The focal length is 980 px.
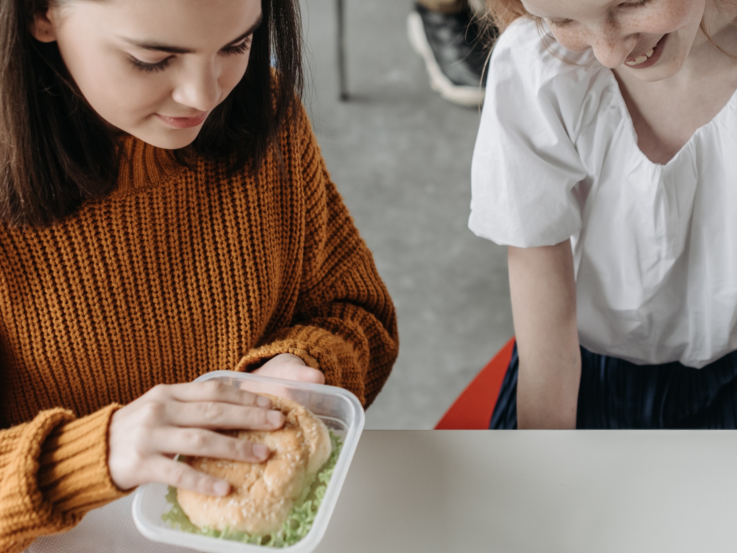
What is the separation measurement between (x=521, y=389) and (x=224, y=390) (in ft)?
1.62

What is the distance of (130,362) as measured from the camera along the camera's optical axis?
1191 mm

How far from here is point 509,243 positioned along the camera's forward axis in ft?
3.98

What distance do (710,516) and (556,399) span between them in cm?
33

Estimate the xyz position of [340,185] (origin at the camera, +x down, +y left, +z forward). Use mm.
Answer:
(-252, 77, 2742)

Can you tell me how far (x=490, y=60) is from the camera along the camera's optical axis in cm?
118

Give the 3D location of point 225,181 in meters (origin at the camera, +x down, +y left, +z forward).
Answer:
(-0.11, 0.17, 1.16)

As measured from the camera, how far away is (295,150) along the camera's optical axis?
1208 millimetres

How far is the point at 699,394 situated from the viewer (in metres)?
1.34

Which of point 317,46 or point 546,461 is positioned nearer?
point 546,461

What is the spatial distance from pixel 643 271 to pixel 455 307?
48.1 inches

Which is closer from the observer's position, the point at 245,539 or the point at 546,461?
the point at 245,539

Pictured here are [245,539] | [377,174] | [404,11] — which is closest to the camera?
[245,539]

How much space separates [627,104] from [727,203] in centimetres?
17

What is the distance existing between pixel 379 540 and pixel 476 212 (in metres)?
0.44

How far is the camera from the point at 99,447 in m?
0.90

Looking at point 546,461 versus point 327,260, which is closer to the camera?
point 546,461

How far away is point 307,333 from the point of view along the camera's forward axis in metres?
1.20

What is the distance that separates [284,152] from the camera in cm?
120

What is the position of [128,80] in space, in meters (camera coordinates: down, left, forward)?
(-0.18, 0.22, 0.92)

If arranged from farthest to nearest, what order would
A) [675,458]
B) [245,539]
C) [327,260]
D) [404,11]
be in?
[404,11] → [327,260] → [675,458] → [245,539]

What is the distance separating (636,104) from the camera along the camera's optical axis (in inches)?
47.1

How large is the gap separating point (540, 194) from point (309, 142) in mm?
293
